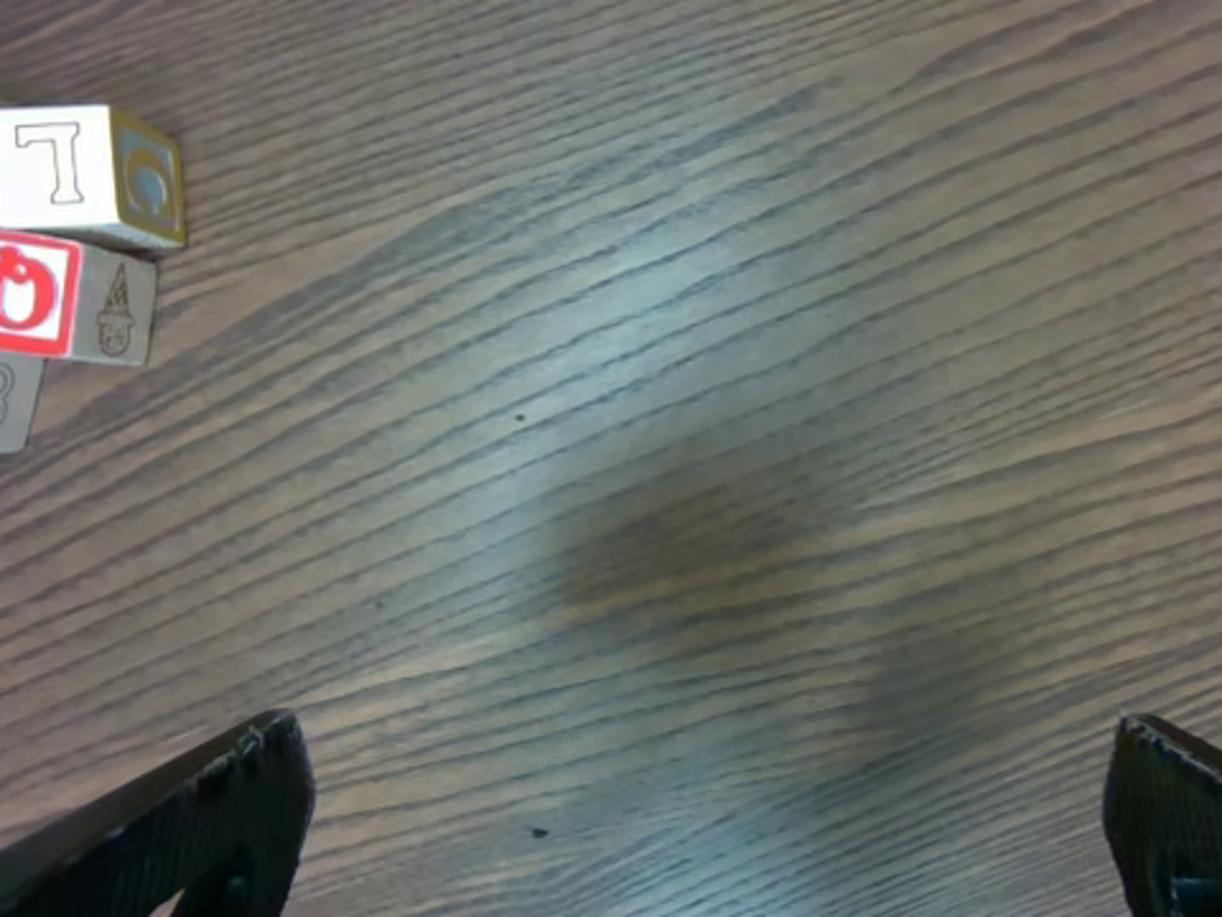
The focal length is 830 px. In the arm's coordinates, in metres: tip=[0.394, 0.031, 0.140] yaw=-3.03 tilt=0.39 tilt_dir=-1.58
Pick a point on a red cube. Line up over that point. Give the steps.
Red cube: pixel (16, 289)
Where the gripper would land: (680, 554)
Error right in the picture ≈ -0.167 m
Error up in the picture ≈ 0.071 m
Picture right, in the arm's axes = (cos(yaw), sin(yaw)) = (cos(-3.03), sin(-3.03)) = (-0.994, -0.111)
Picture up, in the arm's axes = (-sin(yaw), cos(yaw)) = (0.111, -0.994)
Move = error right × picture right + error up × picture up = -0.167 × (-0.994, -0.111) + 0.071 × (0.111, -0.994) = (0.174, -0.052) m
Target = tip + move = (0.394, 0.031) + (0.174, -0.052) = (0.568, -0.021) m
Distance to move = √(0.174² + (-0.052)²) = 0.182 m
Lined up to begin with (within 0.02 m)? 0.182 ≥ 0.02, so no
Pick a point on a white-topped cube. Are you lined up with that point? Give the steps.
White-topped cube: pixel (52, 161)
Where the gripper would land: (680, 554)
Error right in the picture ≈ -0.157 m
Error up in the picture ≈ 0.103 m
Picture right, in the arm's axes = (cos(yaw), sin(yaw)) = (cos(-3.03), sin(-3.03)) = (-0.994, -0.111)
Picture up, in the arm's axes = (-sin(yaw), cos(yaw)) = (0.111, -0.994)
Move = error right × picture right + error up × picture up = -0.157 × (-0.994, -0.111) + 0.103 × (0.111, -0.994) = (0.167, -0.085) m
Target = tip + move = (0.394, 0.031) + (0.167, -0.085) = (0.561, -0.054) m
Distance to move = √(0.167² + (-0.085)²) = 0.187 m
Lined up (within 0.02 m)? 0.187 ≥ 0.02, so no
